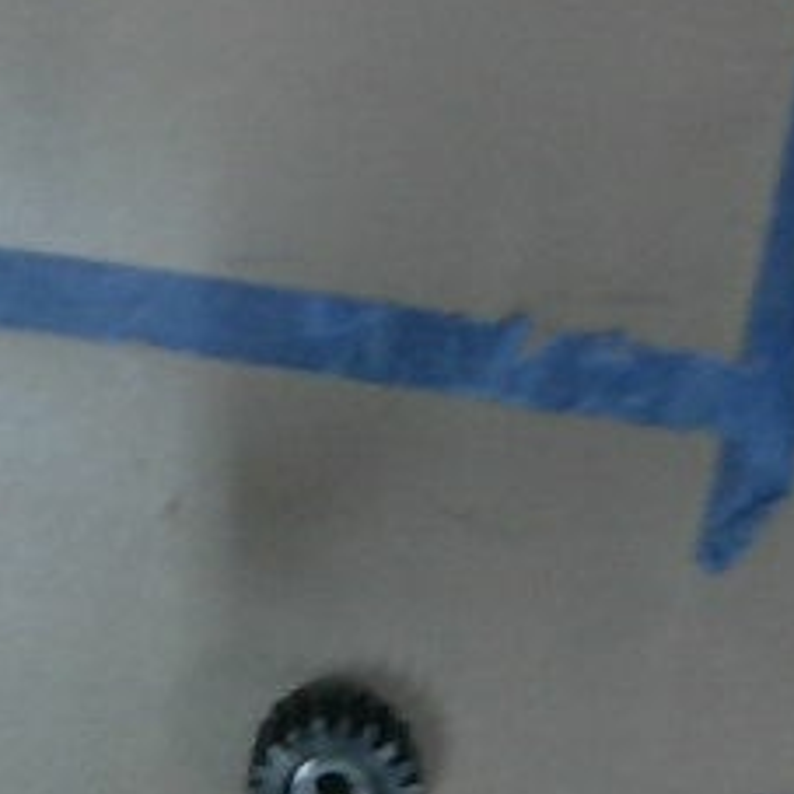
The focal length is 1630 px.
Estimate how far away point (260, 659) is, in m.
0.209
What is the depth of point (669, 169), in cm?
19.4
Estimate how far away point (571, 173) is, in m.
0.195
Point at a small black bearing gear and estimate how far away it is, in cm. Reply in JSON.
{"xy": [334, 753], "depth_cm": 20.0}
